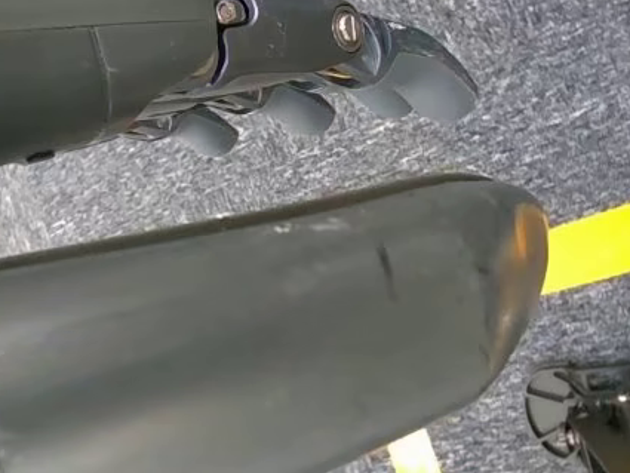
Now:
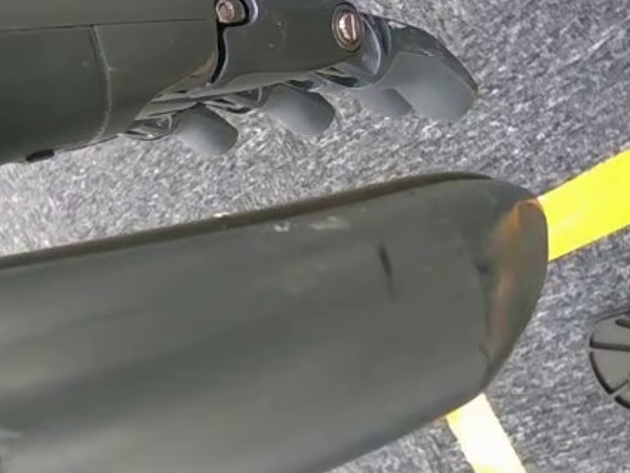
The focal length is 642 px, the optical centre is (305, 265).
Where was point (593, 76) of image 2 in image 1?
[570, 141]
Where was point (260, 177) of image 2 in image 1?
[235, 175]
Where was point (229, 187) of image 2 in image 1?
[203, 179]
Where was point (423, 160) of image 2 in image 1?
hidden
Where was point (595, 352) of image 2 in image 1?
[530, 397]
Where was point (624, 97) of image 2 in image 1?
[595, 166]
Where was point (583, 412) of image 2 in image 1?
[511, 449]
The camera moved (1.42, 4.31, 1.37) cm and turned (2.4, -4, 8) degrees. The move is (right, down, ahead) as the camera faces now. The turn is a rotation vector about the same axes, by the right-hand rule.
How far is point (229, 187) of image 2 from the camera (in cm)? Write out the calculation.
Same point in image 1: (203, 179)
Lens distortion: small
Corrected for the turn = (203, 179) rotated by (-2.4, 4, -8) degrees = (240, 219)
Parallax in y = 219 - 187 = 32 px
Pixels from centre = 219 - 265 = -46 px
Depth = (focal length * move down - pixels from centre * move ahead) / parallax = (642 * 4.31 - (-46) * 1.37) / 32 = (2767.02 - (-63.02)) / 32 = 2830.04 / 32 = 88.4 cm
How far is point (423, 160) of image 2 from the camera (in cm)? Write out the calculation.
Same point in image 1: hidden, so can't triangulate
Estimated depth: about 70.2 cm
